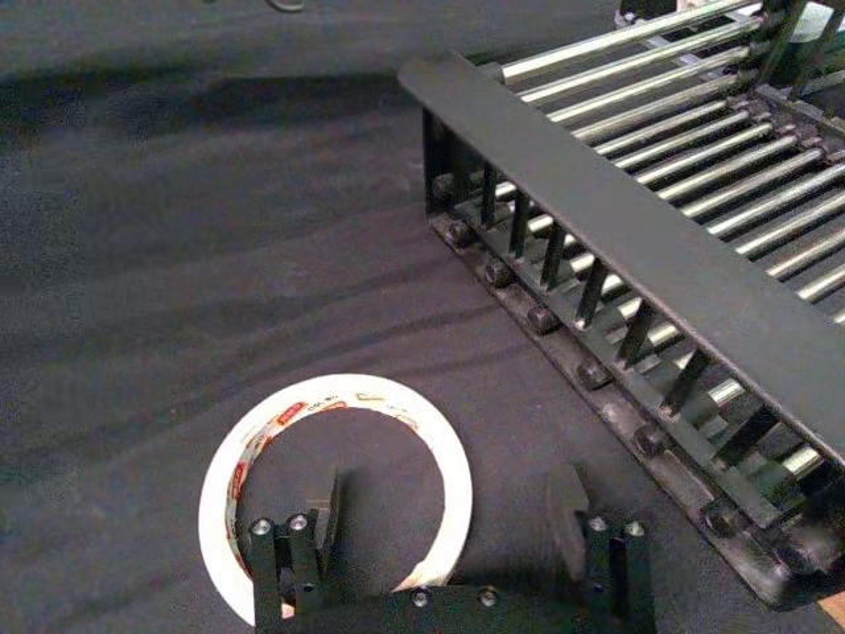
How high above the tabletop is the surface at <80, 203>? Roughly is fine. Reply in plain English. Its height is 0 inches.
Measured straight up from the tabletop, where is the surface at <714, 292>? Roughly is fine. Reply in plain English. It's 3 inches up.
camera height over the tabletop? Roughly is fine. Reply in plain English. It's 7 inches up.
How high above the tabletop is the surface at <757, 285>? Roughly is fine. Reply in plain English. It's 3 inches up.
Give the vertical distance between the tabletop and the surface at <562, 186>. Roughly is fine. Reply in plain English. Its height is 3 inches.
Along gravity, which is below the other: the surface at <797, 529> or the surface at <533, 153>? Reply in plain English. It's the surface at <797, 529>.
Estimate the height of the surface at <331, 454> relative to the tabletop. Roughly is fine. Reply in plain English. It's 0 inches up.
